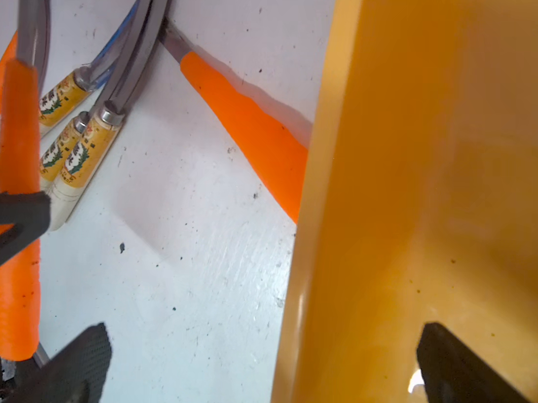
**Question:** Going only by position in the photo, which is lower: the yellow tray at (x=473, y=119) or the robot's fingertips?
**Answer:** The robot's fingertips

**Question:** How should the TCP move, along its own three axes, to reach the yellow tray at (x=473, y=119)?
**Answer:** 8.0 centimetres to the right; 4.3 centimetres up; 6.0 centimetres forward

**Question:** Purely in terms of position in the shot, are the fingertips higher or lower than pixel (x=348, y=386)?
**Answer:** Higher

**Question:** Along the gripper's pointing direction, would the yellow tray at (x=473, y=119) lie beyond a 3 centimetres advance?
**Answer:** Yep

